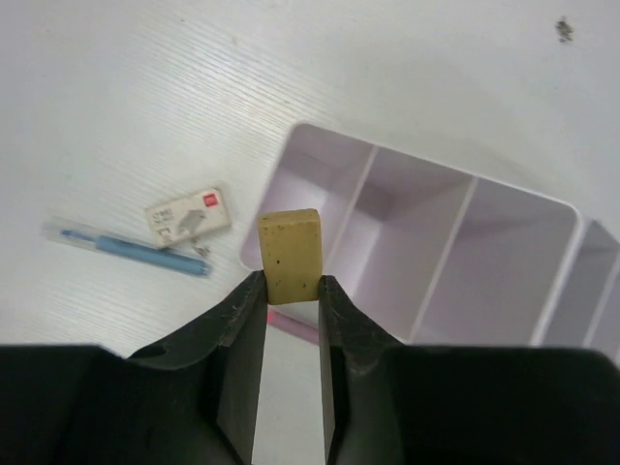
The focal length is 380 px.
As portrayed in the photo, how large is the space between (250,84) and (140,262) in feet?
0.511

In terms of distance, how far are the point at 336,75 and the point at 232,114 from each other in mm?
87

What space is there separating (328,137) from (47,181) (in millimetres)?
203

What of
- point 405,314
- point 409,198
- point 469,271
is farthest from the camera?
point 409,198

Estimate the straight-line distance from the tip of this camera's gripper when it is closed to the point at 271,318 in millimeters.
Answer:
147

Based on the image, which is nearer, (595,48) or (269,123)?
(269,123)

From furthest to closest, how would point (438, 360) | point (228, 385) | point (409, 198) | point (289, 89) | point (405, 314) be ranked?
point (289, 89), point (409, 198), point (405, 314), point (228, 385), point (438, 360)

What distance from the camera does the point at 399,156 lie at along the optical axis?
212 millimetres

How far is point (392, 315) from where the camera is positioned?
0.215 m

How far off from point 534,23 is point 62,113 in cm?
38.3

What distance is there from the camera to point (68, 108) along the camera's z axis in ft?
0.877

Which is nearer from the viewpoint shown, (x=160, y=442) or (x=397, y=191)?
(x=160, y=442)

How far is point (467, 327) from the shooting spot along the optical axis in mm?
224

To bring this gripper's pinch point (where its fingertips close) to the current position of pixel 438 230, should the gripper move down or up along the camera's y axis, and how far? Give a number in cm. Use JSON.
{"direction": "up", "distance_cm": 2.1}

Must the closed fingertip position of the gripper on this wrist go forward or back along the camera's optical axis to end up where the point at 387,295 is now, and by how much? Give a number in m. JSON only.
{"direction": "forward", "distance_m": 0.085}

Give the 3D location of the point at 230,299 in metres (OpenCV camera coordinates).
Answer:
(-0.023, 0.018, 0.112)

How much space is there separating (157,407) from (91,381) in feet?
0.056

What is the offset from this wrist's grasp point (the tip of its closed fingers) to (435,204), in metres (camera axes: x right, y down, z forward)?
(0.082, -0.037, 0.075)

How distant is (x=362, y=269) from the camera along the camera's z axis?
299mm

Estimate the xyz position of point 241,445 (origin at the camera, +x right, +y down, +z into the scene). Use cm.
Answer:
(-1.6, 5.1, 9.3)

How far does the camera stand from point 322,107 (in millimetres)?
294

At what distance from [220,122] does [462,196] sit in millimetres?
181

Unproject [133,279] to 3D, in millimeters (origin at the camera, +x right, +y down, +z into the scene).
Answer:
(-127, 30, 277)

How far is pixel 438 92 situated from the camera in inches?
12.12

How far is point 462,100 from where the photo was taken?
0.311 metres

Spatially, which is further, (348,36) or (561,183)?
(561,183)

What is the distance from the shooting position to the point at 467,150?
0.313m
